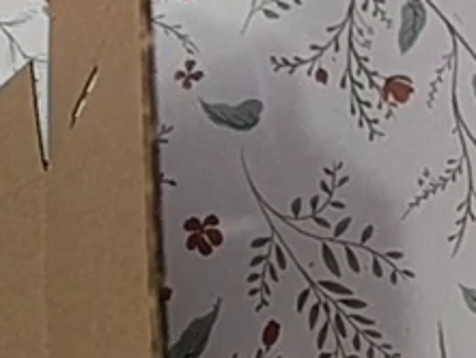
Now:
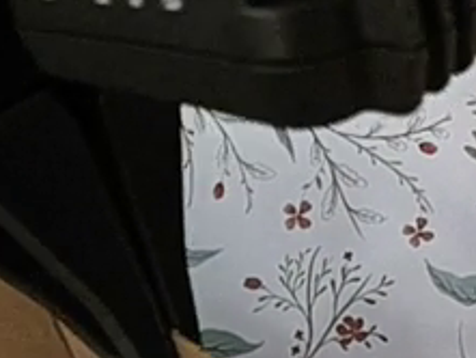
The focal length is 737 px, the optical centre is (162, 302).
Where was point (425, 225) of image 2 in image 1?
[194, 66]
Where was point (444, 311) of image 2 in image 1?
[224, 142]
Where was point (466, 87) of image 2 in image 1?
out of view
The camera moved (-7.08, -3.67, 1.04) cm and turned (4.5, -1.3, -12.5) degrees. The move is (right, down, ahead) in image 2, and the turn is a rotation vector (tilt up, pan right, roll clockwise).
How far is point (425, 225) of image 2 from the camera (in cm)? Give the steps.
Match in image 1: (194, 66)
Lens distortion: too large to triangulate
Estimated depth ≈ 29.1 cm
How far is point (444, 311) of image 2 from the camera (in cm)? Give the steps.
Match in image 1: (224, 142)
Lens distortion: too large to triangulate
Estimated depth ≈ 27.9 cm
